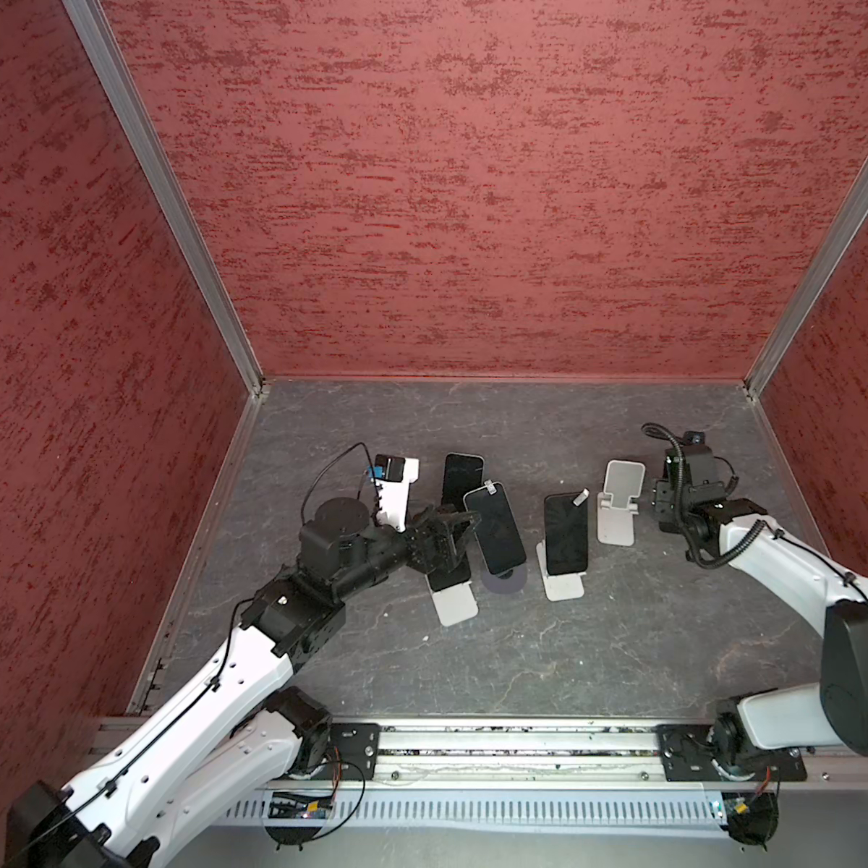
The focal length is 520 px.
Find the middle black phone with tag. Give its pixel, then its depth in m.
(565, 517), 0.887 m
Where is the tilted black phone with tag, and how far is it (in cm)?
(492, 515), 85.2 cm
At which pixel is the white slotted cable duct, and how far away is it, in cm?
(354, 811), 70.3 cm
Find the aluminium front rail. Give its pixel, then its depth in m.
(414, 750), 0.767 m
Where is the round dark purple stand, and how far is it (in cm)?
(509, 581), 92.6 cm
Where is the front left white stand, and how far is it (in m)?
(454, 603), 0.891 m
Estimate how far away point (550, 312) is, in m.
1.12
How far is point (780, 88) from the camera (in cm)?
79.0
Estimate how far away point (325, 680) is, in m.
0.82
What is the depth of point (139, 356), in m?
0.86
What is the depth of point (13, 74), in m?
0.63
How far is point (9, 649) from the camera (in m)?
0.62
